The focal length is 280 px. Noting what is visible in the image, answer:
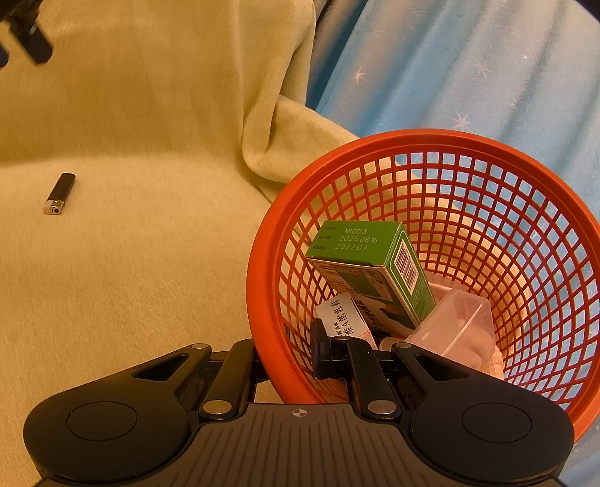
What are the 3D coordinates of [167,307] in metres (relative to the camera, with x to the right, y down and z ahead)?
(-0.139, 0.045, 0.278)

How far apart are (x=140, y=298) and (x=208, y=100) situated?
34.3 cm

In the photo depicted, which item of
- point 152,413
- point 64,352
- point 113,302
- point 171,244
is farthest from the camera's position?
point 171,244

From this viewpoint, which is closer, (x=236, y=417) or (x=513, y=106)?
(x=236, y=417)

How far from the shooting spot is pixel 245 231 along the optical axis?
402 mm

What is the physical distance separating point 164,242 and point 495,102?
51.6 cm

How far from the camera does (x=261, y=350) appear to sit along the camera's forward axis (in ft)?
0.295

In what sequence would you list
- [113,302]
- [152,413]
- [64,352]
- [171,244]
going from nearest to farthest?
[152,413] < [64,352] < [113,302] < [171,244]

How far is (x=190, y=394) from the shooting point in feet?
0.218

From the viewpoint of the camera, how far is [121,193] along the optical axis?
36.1 centimetres

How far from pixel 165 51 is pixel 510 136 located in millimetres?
550

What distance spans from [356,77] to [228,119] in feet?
0.955

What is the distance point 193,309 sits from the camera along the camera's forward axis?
29.4cm

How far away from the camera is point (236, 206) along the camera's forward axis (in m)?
0.426

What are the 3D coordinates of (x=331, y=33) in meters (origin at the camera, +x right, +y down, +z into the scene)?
(0.080, -0.539, 0.479)

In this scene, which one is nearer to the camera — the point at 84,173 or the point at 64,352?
the point at 64,352

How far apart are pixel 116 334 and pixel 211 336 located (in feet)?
0.327

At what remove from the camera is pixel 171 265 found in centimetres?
32.5

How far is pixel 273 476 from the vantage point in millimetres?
38

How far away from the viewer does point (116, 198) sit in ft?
1.154

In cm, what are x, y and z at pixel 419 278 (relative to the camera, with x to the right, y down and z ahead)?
(6.8, 0.7, 14.6)

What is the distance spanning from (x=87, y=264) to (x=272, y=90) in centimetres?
38.4
